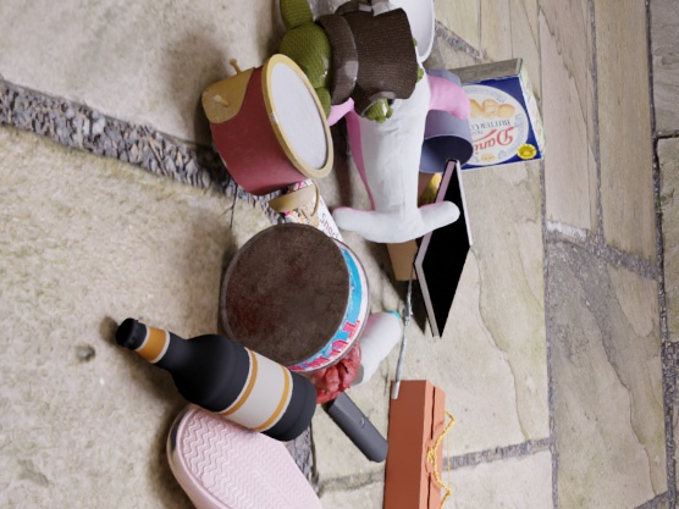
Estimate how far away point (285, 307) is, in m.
0.977
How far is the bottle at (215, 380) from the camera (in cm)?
91.2
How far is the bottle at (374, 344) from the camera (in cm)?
124.6
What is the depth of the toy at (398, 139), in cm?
126.2
